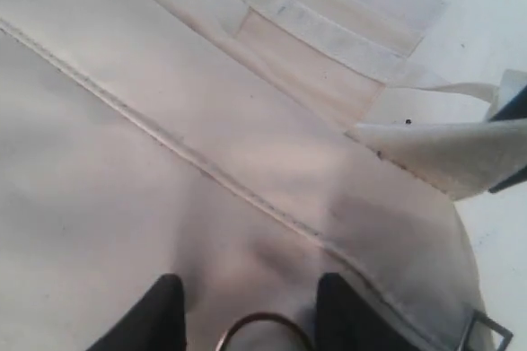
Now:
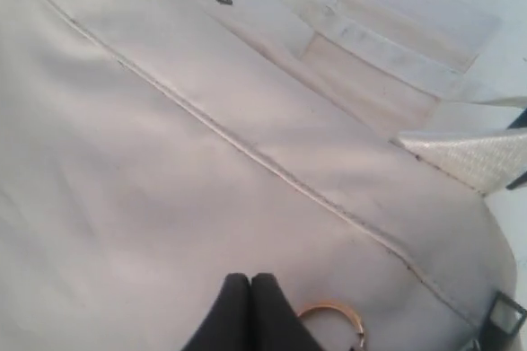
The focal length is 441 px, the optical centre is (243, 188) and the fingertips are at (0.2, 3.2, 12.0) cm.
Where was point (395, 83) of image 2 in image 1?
[336, 67]
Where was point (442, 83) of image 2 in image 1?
[385, 68]
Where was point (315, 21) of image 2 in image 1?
out of view
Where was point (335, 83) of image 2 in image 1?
[272, 65]
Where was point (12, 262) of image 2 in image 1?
out of view
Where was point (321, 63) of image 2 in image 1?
[257, 43]
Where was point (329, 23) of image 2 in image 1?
out of view
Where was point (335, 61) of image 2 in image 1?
[271, 41]
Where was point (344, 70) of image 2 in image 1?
[282, 52]
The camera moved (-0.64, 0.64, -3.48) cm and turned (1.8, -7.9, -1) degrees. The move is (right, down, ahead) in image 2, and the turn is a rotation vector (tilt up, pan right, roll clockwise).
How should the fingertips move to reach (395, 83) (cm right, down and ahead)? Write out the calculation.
Same point in image 1: (336, 67)
Lens distortion: small
Without the rotation = (336, 67) rotated by (-1.8, 7.9, 1) degrees = (403, 79)
Disparity in x = 403 - 395 = 8 px, too small to triangulate
Estimated depth ~ 30.1 cm
Right of the camera = (x - centre x) * depth / focal length = (395 - 243) * 30.1 / 441 = 10.4 cm
Down from the camera = (y - centre y) * depth / focal length = (83 - 188) * 30.1 / 441 = -7.2 cm
Offset = (right, down, depth) - fingertips = (10.4, -7.2, 30.1) - (0.2, 3.2, 12.0) = (10.2, -10.4, 18.1) cm
Between the fingers? no
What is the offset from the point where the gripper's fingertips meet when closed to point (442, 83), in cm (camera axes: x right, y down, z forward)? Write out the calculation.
Same point in image 1: (385, 68)
Lens distortion: small, but the parallax is too slight for a reliable depth
Estimated depth ~ 29.9 cm
Right of the camera ~ 13.3 cm
Down from the camera ~ -7.0 cm
Offset = (right, down, depth) - fingertips = (13.3, -7.0, 29.9) - (0.2, 3.2, 12.0) = (13.1, -10.2, 17.9) cm
Between the fingers? no
